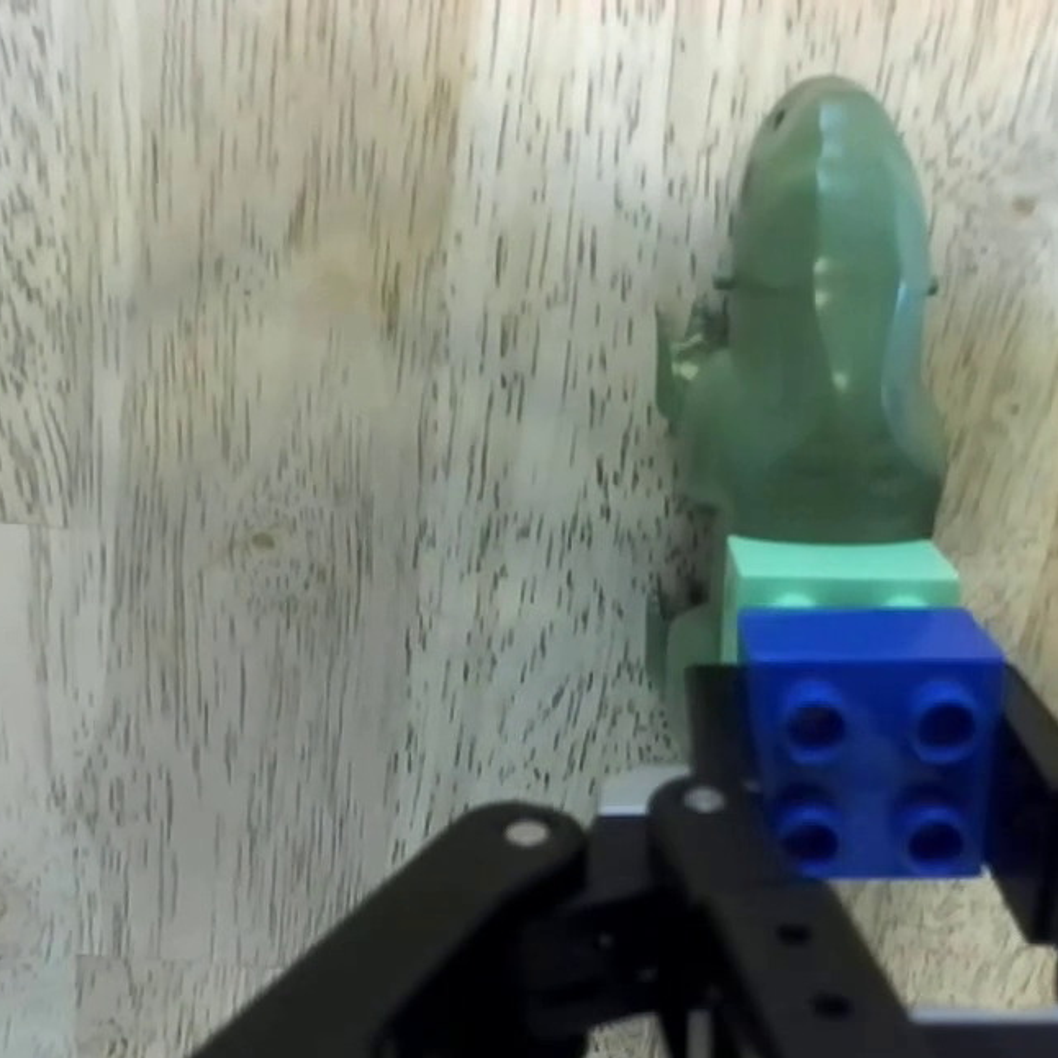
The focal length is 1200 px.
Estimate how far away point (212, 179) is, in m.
0.206
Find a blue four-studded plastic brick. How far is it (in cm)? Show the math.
Pixel: (875, 682)
Edge pixels: (872, 610), (872, 877)
Span in pixels = 877 - 610 = 267 px
Actual span ~ 3.5 cm
Distance from the camera = focal length * actual span / span in pixels = 1200 * 3.5 / 267 = 15.7 cm
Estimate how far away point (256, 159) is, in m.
0.206
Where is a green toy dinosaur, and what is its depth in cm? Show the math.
Pixel: (796, 403)
Edge pixels: (778, 102), (809, 543)
Span in pixels = sqrt((809 - 778)**2 + (543 - 102)**2) = 442 px
Actual span ~ 7.0 cm
Distance from the camera = focal length * actual span / span in pixels = 1200 * 7.0 / 442 = 19.0 cm
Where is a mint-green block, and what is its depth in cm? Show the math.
Pixel: (898, 575)
Edge pixels: (723, 599), (959, 605)
Span in pixels = sqrt((959 - 723)**2 + (605 - 599)**2) = 236 px
Actual span ~ 3.5 cm
Distance from the camera = focal length * actual span / span in pixels = 1200 * 3.5 / 236 = 17.8 cm
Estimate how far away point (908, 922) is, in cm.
28.2
